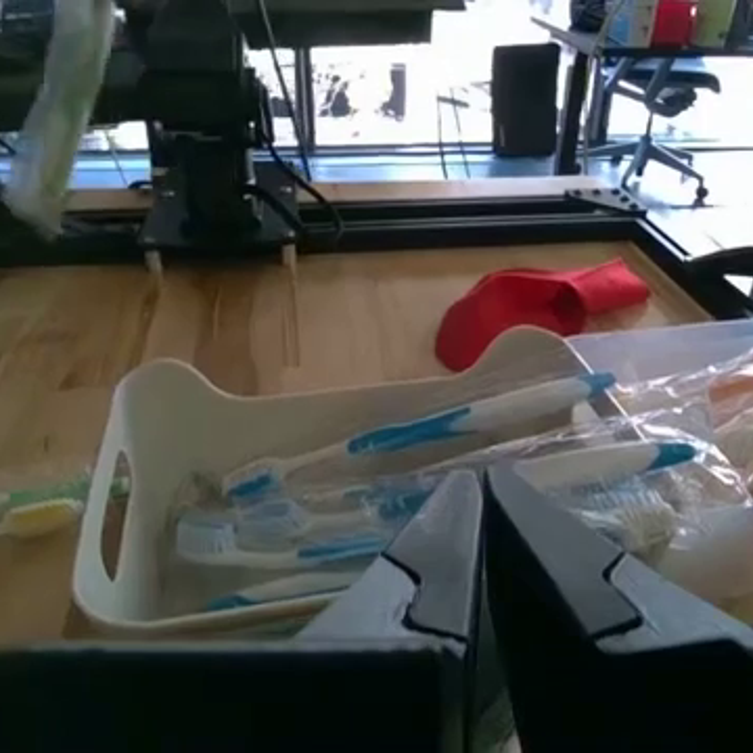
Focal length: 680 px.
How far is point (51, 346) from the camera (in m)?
0.440
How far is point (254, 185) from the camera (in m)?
0.556
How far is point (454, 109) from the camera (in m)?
3.226
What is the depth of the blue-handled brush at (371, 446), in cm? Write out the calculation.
Physical size ≈ 17.7 cm
Opposite edges: (222, 487), (613, 380)
Size in the image = √((613 − 222)² + (487 − 380)²) = 405 px
Distance = focal length × physical size / size in the image = 680 × 17.7 / 405 = 29.7 cm
